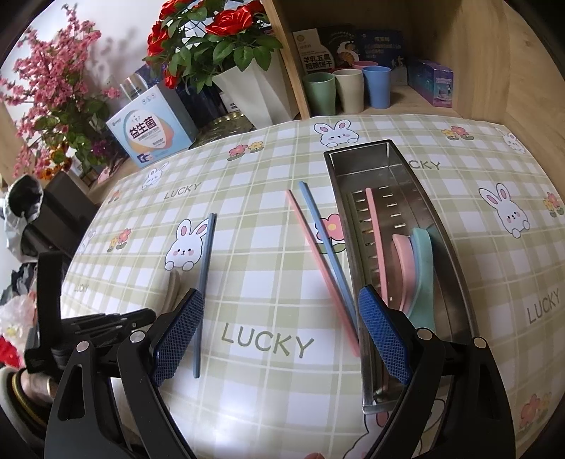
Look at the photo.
**Give me the range from the camera to the spot at pixel (378,221).**
Relative to the camera, the spot at pixel (378,221) sits at a depth of 22.8 cm.

**Give a pixel on a steel tray, and its distance along the optical axis in cm.**
(442,260), 15.4 cm

**camera distance: the spot at pixel (289,202) less than the pink chopstick located at (318,261)?**
No.

**Point to a blue chopstick.**
(327,244)

**The spot at pixel (249,317) is how far from the spot at pixel (288,296)?**
A straight line from the spot at pixel (288,296) to the spot at pixel (249,317) would be 4.6 cm long.

